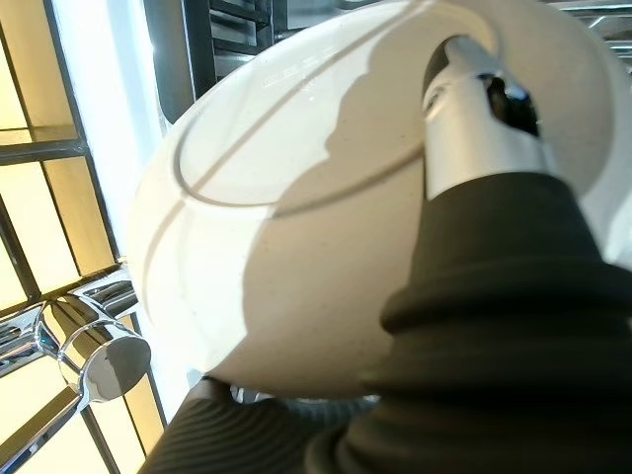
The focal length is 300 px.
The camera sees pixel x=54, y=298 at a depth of 8.1 inches.
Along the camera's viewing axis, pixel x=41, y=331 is 7.6 inches out.
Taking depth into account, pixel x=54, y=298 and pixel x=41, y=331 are 0.9 inches apart.
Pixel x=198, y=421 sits 2.7 inches from the camera.
